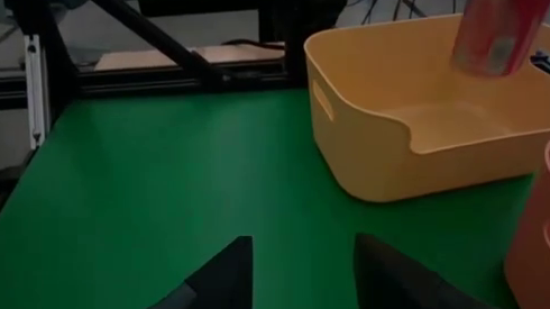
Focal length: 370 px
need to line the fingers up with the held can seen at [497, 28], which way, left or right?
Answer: right
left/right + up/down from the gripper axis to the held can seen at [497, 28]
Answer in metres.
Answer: 0.210 right and 0.076 up
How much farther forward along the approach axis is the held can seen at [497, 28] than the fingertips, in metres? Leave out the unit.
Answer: 0.271
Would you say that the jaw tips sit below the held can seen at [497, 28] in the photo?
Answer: yes
